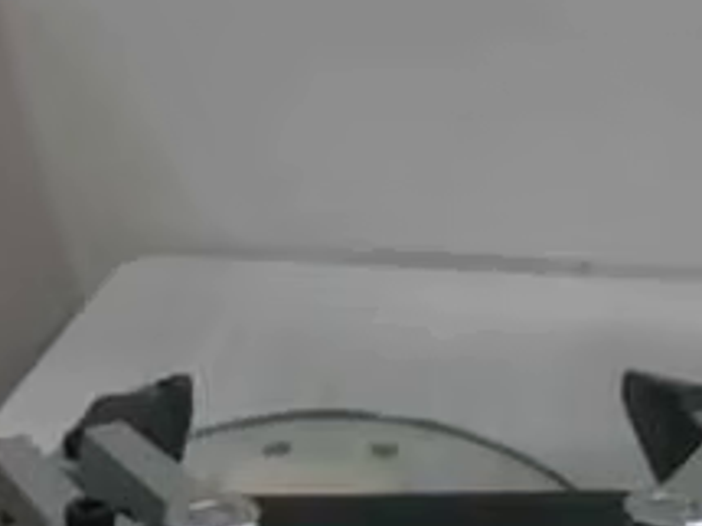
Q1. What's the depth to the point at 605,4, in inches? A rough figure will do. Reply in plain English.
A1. Measured from the camera, the point at 605,4 is 27 inches away.

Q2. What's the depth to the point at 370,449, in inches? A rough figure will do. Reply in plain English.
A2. Measured from the camera, the point at 370,449 is 22 inches away.

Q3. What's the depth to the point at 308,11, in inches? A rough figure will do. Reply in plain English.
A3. Measured from the camera, the point at 308,11 is 28 inches away.

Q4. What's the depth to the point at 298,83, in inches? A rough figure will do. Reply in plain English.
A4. Measured from the camera, the point at 298,83 is 29 inches away.

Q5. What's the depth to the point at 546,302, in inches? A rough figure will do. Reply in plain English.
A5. Measured from the camera, the point at 546,302 is 28 inches away.

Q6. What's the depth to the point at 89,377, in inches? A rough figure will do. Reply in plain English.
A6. Measured from the camera, the point at 89,377 is 25 inches away.

